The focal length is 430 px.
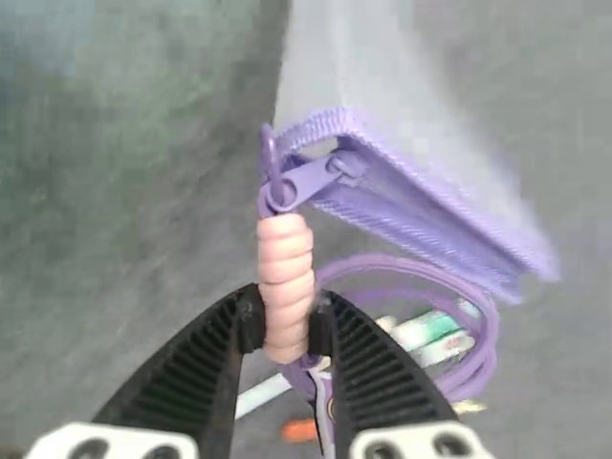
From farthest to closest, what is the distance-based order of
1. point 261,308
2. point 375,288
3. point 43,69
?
point 375,288 → point 43,69 → point 261,308

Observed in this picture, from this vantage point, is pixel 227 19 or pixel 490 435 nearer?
pixel 227 19

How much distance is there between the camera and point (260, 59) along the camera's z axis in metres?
0.282

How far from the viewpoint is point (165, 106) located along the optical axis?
0.252m

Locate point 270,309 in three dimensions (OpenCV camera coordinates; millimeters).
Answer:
(-9, 24, 122)

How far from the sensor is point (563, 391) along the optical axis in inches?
16.42

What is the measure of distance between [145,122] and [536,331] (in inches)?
14.67

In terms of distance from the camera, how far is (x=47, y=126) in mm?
229

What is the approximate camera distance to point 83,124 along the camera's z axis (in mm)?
236

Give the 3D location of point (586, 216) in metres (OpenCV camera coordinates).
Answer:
(0.277, -0.009, 0.424)

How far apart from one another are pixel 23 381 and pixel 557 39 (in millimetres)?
502

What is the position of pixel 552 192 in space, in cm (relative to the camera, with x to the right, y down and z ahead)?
(23.4, -3.1, 40.8)

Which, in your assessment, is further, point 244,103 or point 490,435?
point 490,435

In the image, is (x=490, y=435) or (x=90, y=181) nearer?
(x=90, y=181)

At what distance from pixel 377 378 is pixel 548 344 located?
1.268 feet

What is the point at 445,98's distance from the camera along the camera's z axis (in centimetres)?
35.5

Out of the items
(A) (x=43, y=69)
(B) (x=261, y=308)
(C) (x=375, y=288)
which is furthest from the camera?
(C) (x=375, y=288)

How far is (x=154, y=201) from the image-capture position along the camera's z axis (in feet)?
0.823

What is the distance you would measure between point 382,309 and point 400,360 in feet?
0.763

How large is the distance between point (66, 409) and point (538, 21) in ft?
1.585

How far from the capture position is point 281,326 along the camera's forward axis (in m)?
0.122

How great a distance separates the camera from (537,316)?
0.399m
